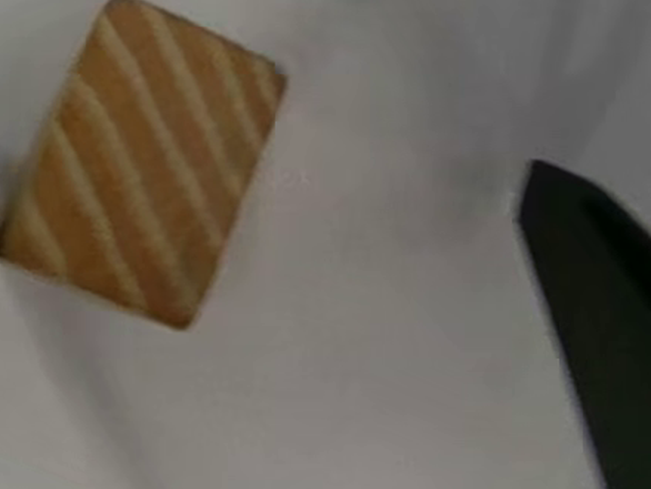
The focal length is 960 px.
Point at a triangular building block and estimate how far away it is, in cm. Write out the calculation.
Pixel: (141, 162)
Endpoints: (91, 292), (199, 26)
Size in the image = √((199 - 91)² + (292 - 26)²) = 287 px
Actual size ≈ 3.6 cm
Distance = focal length × actual size / size in the image = 960 × 3.6 / 287 = 12.0 cm
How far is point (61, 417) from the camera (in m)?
0.174
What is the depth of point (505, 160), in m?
0.131
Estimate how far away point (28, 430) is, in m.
0.177
